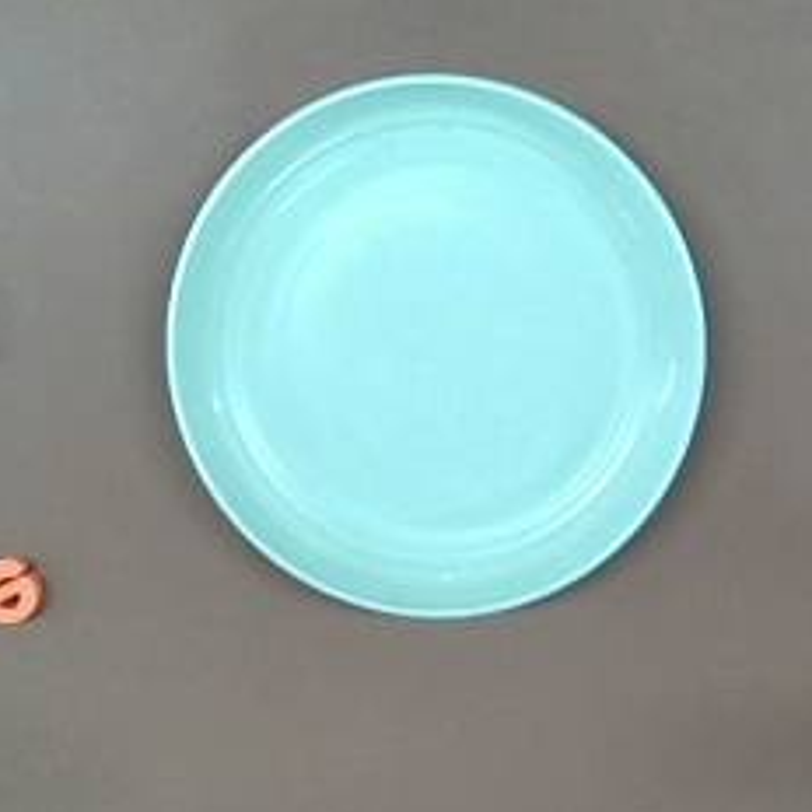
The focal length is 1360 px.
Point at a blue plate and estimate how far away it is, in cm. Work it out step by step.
Position in the image: (435, 309)
Edge pixels: (435, 78), (435, 614)
Span in pixels = 614 − 78 = 536 px
True span ≈ 19.7 cm
Depth = focal length × true span / span in pixels = 1360 × 19.7 / 536 = 50.0 cm
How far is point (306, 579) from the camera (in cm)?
52.0
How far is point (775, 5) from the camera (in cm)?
49.1
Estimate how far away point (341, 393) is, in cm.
52.2
